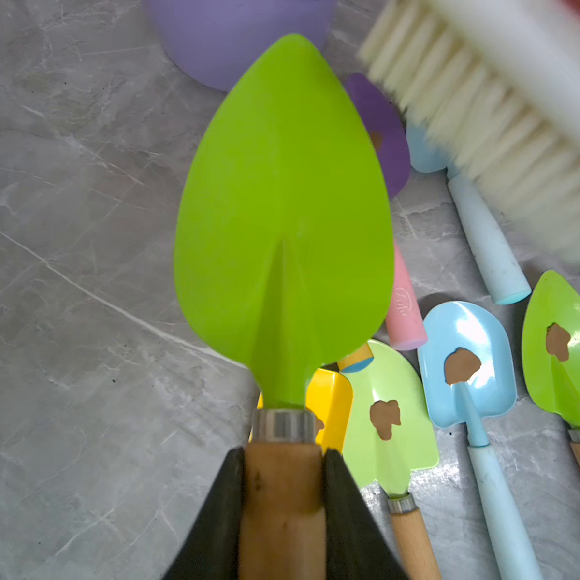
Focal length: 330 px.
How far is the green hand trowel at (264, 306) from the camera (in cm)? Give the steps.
Actual span: about 6.5 cm
Opposite edges: (181, 306), (387, 306)
Apparent span = 387 - 181 = 206 px
Depth = focal length * actual span / apparent span = 330 * 6.5 / 206 = 10.4 cm
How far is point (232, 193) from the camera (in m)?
0.099
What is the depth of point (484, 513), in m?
0.233
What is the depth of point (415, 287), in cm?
26.5
